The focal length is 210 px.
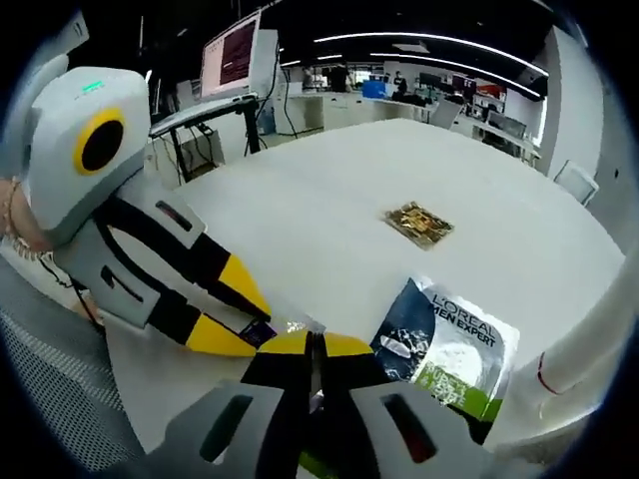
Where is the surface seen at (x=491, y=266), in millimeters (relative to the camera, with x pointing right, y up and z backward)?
(178, -27, -159)

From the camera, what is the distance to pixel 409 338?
0.117 m

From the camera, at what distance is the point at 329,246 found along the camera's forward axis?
0.194m

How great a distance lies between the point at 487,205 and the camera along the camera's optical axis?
245 millimetres

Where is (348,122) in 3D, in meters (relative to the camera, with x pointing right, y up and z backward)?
(0.412, 1.508, -2.368)

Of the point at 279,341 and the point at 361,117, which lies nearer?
the point at 279,341

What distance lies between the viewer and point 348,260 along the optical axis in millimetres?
180

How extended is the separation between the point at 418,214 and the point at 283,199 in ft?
0.555

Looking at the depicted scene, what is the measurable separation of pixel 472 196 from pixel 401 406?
1.107 feet

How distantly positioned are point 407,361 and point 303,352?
0.071 meters

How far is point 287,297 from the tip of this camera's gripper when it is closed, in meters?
0.045

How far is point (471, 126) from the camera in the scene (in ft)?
4.798

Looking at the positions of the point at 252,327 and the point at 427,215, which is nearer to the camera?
the point at 252,327

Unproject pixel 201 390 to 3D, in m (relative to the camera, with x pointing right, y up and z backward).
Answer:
(-0.075, -0.098, -0.096)

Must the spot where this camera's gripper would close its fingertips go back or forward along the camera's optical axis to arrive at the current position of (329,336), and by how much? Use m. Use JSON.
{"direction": "back", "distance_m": 0.027}

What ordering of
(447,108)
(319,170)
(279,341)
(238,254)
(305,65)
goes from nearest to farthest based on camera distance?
(279,341) → (238,254) → (319,170) → (447,108) → (305,65)

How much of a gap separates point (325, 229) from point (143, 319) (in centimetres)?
17.8

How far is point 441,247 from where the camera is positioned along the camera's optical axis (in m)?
0.185

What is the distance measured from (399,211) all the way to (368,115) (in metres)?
2.454

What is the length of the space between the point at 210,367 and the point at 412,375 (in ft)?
0.426

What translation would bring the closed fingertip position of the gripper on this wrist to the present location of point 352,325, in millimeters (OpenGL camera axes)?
(13, -3, -7)

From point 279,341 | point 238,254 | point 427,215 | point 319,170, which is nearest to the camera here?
point 279,341

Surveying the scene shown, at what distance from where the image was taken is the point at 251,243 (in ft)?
0.666

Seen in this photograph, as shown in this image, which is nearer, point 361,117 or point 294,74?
point 361,117

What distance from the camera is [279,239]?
0.205m

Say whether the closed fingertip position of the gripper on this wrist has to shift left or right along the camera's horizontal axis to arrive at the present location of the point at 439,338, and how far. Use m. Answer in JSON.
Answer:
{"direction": "right", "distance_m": 0.072}

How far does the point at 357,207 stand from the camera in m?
0.244
